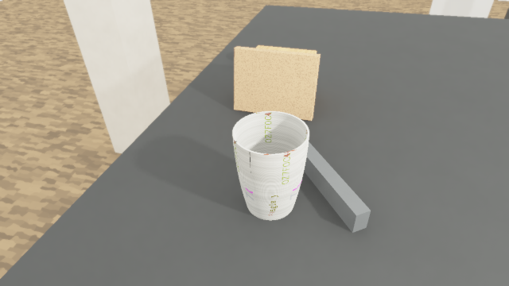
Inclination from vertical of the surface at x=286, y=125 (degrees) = 2
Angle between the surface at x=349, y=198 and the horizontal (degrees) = 0
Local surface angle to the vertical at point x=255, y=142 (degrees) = 4
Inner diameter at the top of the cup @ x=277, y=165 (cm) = 5.7
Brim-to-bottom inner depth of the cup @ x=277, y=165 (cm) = 7.6
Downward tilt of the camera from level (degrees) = 37
